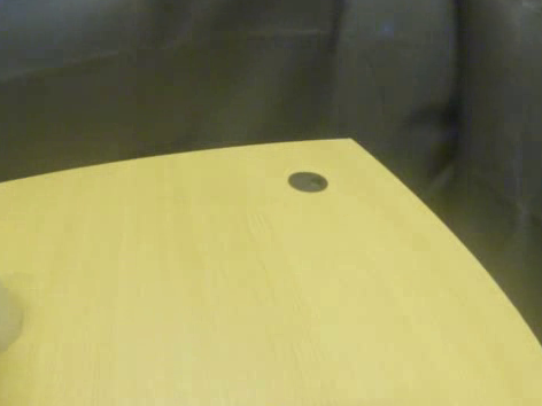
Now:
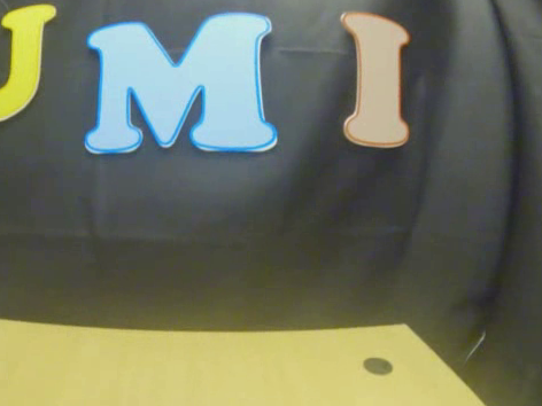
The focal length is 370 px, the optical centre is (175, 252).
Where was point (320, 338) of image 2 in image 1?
[238, 158]
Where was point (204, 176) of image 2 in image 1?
[61, 4]
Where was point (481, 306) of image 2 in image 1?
[446, 122]
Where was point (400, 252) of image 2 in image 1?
[322, 55]
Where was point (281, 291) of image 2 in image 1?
[183, 111]
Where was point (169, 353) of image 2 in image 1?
[57, 197]
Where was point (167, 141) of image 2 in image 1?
out of view
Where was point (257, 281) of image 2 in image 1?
[150, 103]
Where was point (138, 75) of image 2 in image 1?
out of view
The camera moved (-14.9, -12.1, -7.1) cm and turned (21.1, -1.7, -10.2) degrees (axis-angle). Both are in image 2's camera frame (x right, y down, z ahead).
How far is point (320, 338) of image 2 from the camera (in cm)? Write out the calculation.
Match in image 1: (238, 158)
Lens distortion: too large to triangulate
Depth ≈ 64.3 cm
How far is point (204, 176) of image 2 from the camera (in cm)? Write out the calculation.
Match in image 1: (61, 4)
Lens distortion: too large to triangulate
Depth ≈ 64.5 cm
